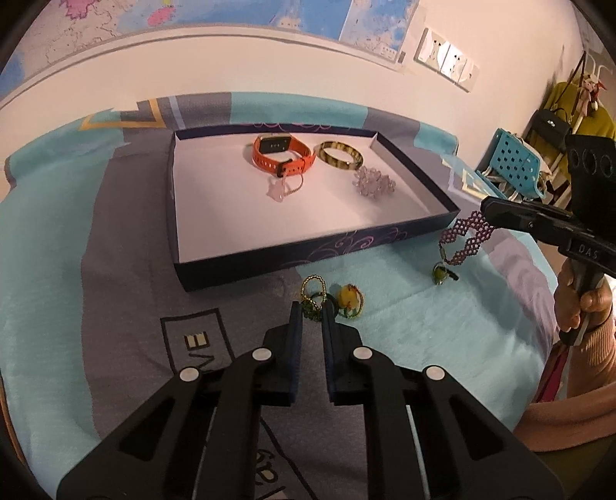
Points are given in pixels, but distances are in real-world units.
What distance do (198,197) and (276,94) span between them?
238mm

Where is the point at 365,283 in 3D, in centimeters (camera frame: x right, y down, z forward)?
(4.4, 2.8, 18.2)

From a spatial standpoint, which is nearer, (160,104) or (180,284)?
(180,284)

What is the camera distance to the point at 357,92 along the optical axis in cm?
36.6

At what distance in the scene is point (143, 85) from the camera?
0.691 ft

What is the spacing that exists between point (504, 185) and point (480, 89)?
0.42m

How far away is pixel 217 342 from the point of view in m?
0.13

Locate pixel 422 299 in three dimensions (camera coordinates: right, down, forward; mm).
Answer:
(98, 44, 185)

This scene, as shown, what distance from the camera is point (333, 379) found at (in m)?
0.07

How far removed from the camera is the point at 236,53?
9.45 inches

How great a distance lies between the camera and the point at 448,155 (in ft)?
1.59

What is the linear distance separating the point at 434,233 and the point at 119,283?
0.31 m

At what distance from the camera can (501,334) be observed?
17.8 cm

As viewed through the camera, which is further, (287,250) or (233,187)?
(233,187)

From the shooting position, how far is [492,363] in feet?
0.51

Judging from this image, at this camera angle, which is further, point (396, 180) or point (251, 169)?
point (396, 180)

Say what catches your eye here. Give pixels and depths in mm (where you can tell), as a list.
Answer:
- amber bangle [341, 155]
- teal perforated basket [516, 162]
- dark blue tray [308, 254]: 166 mm
- orange watch [283, 156]
- yellow ring [349, 298]
- pink charm [279, 191]: 219 mm

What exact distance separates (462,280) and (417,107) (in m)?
0.43
